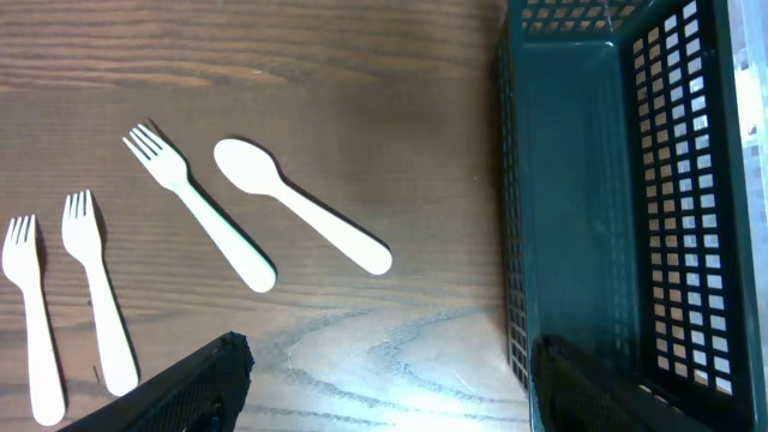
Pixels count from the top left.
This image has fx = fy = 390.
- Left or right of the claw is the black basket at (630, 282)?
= right
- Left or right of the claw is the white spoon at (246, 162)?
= left
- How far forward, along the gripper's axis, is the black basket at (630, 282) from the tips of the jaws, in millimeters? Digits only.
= 174
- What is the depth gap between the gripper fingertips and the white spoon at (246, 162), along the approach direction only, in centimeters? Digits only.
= 22.1
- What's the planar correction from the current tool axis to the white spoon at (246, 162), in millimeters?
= left 109, then down 24
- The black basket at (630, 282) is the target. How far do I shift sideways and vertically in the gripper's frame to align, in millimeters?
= right 188, then down 104
